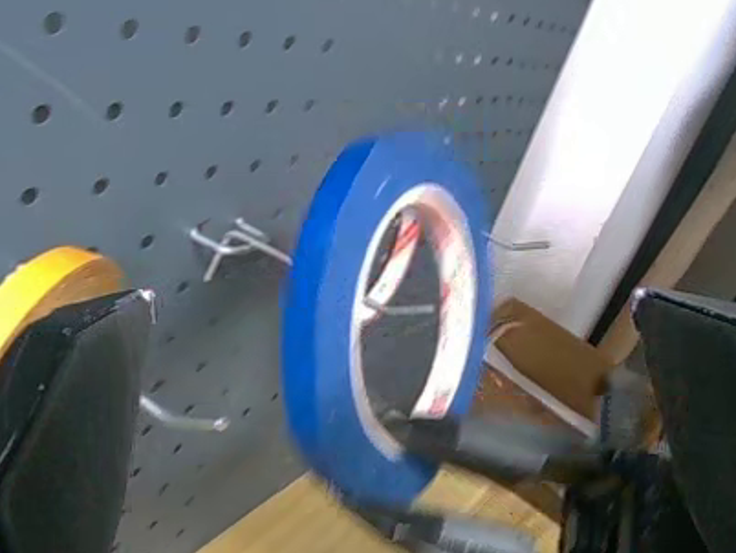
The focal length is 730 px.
If I drew a straight line from the surface at (264, 118) to the surface at (669, 308), how long would it be? Answer in inches. Tell me briefly.
=> It's about 8 inches.
Compute the depth of the surface at (508, 37) in camera coordinates. Answer in inches. Tell me briefly.
=> I'd say 16 inches.
How far away does the surface at (669, 308) sit from the point where this was shot? Answer in inches. Tell me briefly.
=> Its depth is about 4 inches.
